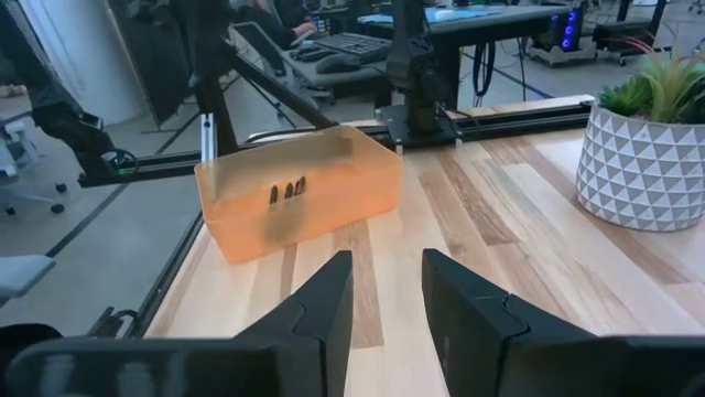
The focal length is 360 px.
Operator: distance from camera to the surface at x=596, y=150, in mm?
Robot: 401 millimetres
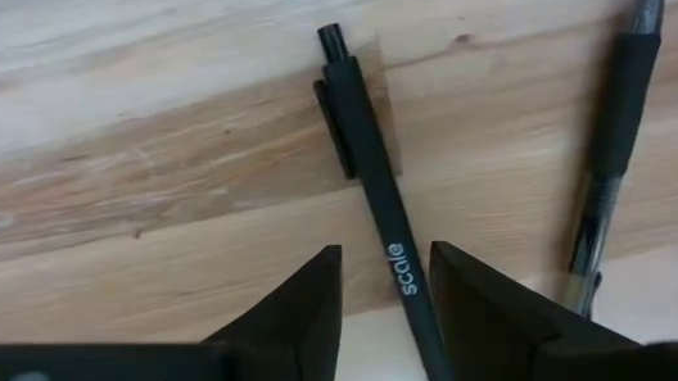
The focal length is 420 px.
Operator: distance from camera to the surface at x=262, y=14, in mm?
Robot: 113 millimetres
